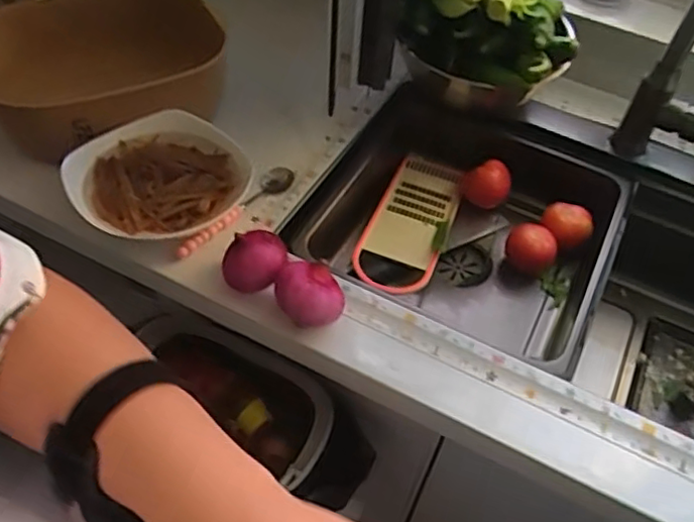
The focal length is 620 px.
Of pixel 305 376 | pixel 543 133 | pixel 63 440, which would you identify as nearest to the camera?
pixel 63 440

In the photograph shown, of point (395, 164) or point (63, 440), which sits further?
point (395, 164)

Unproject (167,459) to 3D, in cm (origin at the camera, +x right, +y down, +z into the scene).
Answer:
(-8.4, 9.3, 29.3)

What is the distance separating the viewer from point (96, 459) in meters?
0.310

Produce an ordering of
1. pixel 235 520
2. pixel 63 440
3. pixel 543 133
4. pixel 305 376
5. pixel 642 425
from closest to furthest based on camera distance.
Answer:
pixel 235 520 < pixel 63 440 < pixel 642 425 < pixel 305 376 < pixel 543 133

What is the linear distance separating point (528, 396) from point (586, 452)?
0.075 m

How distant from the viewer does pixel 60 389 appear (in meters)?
0.330

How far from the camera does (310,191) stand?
78.9 cm

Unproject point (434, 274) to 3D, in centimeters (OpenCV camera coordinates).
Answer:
(12.2, 1.8, 87.0)

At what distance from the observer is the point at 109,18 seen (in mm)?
893

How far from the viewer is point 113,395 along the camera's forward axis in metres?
0.330

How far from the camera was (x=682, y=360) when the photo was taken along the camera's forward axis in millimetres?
931

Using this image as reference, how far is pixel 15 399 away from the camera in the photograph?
1.088 ft

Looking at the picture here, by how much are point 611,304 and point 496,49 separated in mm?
440

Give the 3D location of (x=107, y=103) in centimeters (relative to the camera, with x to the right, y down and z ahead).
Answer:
(-28.5, -18.7, 75.9)

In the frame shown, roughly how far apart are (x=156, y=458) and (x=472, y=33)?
0.668 metres

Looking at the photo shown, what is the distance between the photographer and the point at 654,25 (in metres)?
0.962

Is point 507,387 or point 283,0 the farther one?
point 283,0

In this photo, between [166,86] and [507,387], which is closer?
[507,387]

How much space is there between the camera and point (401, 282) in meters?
0.817

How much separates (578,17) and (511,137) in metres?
0.232

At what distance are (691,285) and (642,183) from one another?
0.186 meters

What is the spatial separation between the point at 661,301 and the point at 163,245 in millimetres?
753
